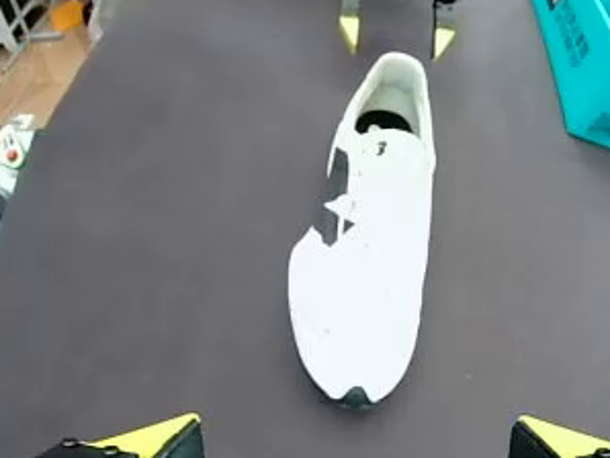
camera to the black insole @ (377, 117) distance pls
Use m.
0.377
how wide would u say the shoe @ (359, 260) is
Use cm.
9.3
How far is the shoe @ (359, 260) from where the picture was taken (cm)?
31.7
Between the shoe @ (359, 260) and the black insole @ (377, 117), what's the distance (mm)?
146
